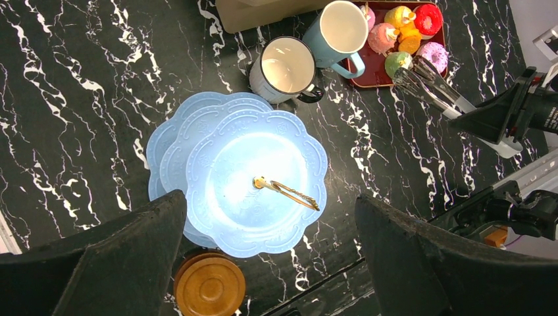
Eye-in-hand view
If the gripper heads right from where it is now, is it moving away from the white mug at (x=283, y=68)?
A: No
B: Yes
A
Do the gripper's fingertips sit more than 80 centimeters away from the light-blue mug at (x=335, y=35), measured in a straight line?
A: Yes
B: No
B
